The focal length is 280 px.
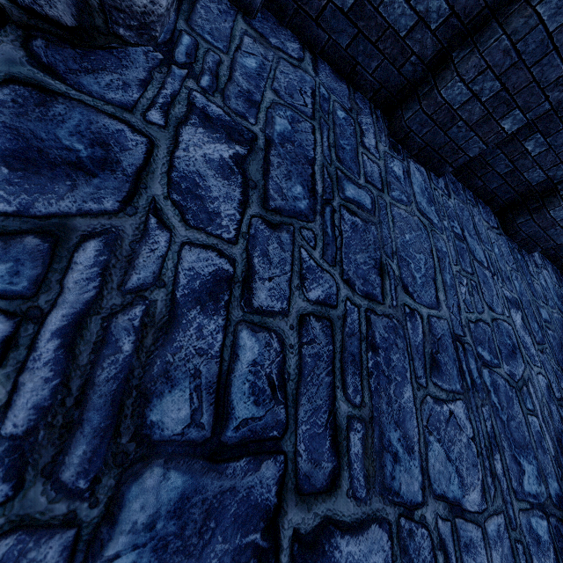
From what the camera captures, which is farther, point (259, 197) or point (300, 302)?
point (259, 197)

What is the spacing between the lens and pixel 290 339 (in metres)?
1.38

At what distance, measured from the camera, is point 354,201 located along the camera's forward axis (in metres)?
2.19

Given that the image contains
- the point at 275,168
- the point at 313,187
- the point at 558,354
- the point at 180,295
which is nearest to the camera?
the point at 180,295

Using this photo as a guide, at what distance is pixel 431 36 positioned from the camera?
2633mm

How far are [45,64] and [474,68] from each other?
3.18 metres

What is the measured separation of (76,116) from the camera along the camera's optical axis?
1.17 m

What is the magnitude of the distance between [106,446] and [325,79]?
3.22 metres

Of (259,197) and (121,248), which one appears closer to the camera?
(121,248)

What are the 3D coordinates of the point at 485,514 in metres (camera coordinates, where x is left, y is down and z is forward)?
(-1.25, 1.42, 1.72)

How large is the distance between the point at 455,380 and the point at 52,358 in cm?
238

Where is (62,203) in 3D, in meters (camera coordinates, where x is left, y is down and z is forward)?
(0.79, -0.28, 1.02)

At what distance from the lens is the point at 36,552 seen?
70 centimetres

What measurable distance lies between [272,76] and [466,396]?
2829 millimetres

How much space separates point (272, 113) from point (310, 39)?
4.57 feet

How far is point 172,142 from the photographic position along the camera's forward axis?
4.61 feet

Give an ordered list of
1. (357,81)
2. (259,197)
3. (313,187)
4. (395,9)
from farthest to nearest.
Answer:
(357,81)
(395,9)
(313,187)
(259,197)

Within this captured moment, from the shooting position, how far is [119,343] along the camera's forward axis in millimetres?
963

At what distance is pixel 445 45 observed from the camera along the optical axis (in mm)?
2686

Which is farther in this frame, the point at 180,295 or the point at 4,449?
the point at 180,295

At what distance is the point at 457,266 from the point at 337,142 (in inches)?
69.3

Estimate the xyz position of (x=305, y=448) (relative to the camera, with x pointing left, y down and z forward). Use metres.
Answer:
(-0.10, 0.72, 1.21)

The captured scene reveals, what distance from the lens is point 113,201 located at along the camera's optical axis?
1127 millimetres
